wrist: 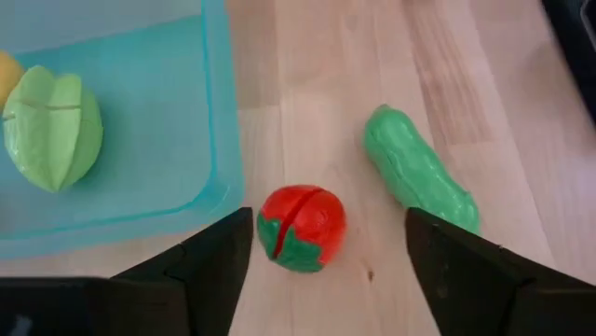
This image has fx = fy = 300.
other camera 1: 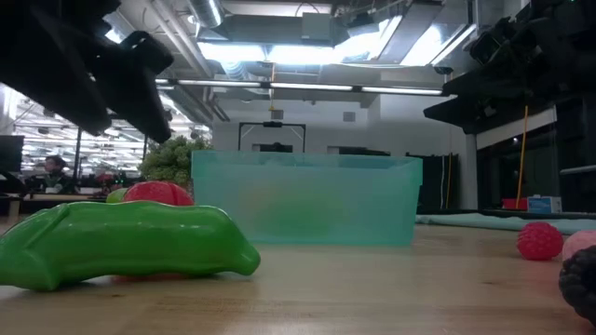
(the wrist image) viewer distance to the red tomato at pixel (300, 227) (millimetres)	138
